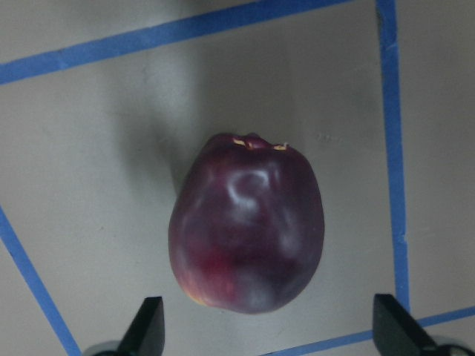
(1) Hey, is the streaky red round apple within 6 cm of your fingertips right now?
Solution: Yes.
